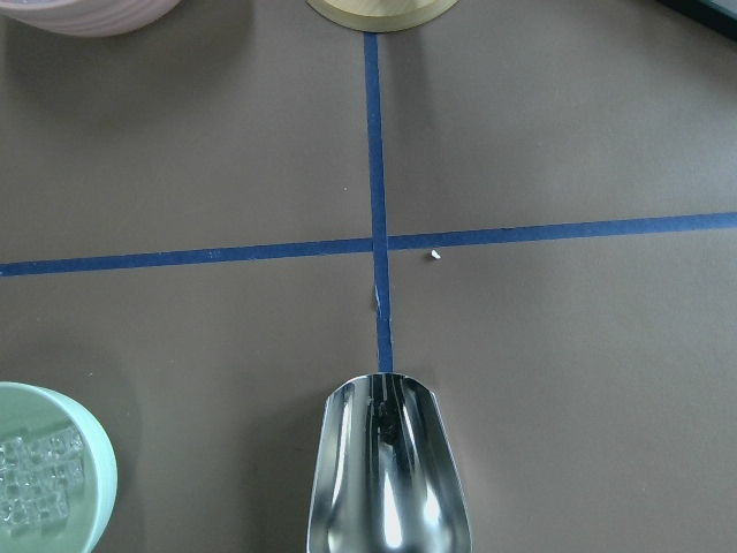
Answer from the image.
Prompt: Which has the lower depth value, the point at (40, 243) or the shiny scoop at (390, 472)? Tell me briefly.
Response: It looks like the shiny scoop at (390, 472) is nearer.

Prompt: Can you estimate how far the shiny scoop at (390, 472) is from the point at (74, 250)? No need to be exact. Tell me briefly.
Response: Around 0.28 m.

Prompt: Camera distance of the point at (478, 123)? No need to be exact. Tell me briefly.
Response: About 0.38 m from the camera.

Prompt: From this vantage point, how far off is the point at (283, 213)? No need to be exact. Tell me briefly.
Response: Around 0.38 m.

